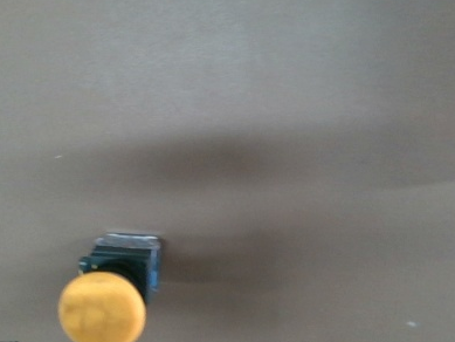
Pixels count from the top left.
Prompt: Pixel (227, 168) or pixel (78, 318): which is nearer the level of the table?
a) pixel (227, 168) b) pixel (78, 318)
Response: a

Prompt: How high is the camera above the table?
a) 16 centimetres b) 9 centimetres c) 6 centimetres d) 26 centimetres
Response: d

